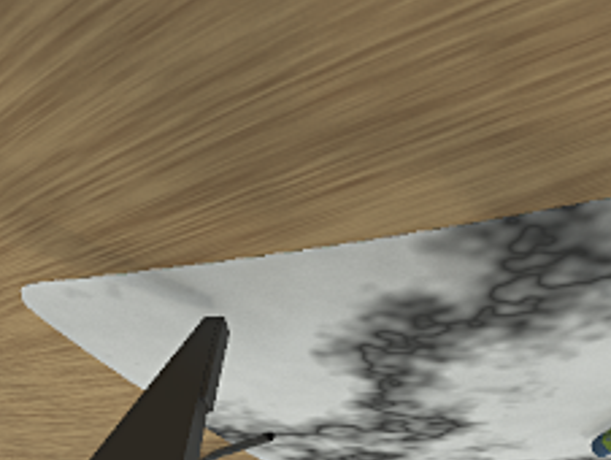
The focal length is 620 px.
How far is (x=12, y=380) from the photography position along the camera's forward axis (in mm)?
237

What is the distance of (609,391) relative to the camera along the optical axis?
19.1 centimetres

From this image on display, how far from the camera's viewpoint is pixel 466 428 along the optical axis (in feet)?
0.739

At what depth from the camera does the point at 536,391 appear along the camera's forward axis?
0.622 feet

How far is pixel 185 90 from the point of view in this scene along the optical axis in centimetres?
9.6

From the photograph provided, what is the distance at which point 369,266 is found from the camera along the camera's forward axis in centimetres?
13.2

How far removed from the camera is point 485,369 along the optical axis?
0.574 feet

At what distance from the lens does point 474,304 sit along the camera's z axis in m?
0.142

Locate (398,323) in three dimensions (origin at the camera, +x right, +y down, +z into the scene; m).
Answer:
(0.023, 0.024, 0.153)

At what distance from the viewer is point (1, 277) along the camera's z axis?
159 millimetres
